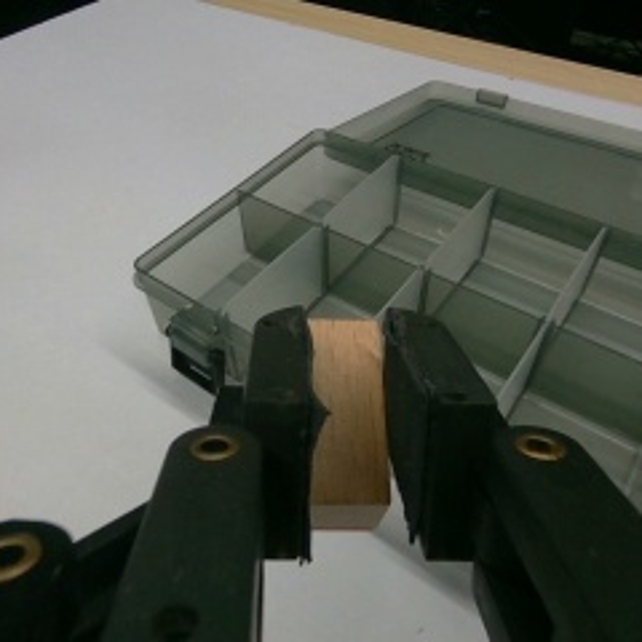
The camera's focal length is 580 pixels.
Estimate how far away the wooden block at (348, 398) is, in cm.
9.3
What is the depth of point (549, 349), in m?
0.21
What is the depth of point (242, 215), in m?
0.27
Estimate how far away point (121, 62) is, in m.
0.46
